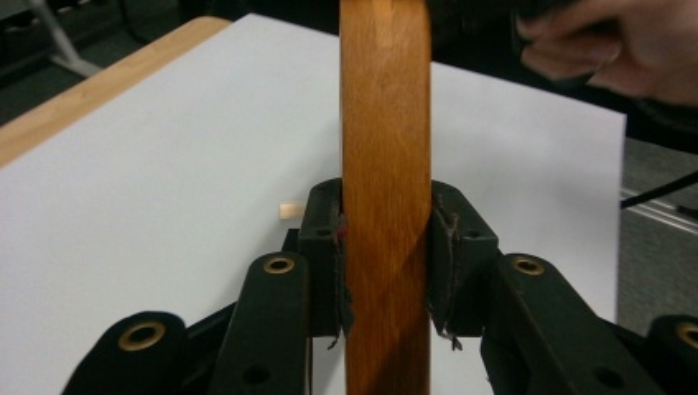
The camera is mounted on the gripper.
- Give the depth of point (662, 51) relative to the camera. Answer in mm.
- Depth: 180mm.
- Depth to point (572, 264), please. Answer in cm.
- I'd say 27.0cm.
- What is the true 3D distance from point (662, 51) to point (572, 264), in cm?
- 15.4cm or so.
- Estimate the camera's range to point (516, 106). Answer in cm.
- Roughly 39.5cm.
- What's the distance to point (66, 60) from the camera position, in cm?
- Maybe 152.8cm.
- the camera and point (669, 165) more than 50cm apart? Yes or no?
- Yes
